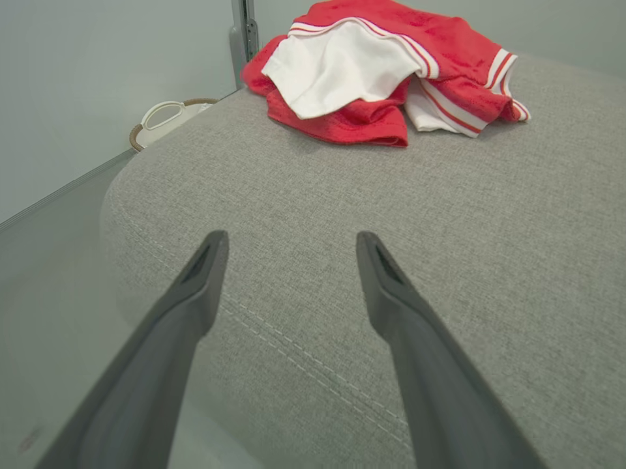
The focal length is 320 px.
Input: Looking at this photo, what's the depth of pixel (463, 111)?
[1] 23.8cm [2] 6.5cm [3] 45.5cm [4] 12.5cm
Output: [1]
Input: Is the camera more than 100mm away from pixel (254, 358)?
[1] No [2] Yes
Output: [2]
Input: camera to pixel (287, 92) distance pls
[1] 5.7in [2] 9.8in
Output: [2]
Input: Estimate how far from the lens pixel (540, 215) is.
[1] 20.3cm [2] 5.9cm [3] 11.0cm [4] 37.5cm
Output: [1]
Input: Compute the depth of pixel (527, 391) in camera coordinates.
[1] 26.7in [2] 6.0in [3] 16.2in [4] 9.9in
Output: [2]
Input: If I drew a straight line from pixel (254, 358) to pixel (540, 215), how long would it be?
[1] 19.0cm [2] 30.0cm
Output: [1]
